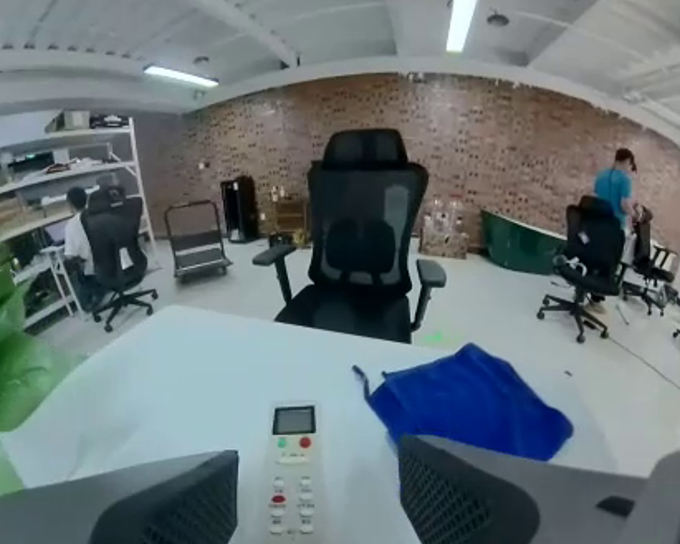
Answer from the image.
Where in the image do you see the remote control, and how far from the camera (in centimetres)?
column 293, row 468, 14 cm
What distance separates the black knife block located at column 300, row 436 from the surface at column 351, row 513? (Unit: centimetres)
not found
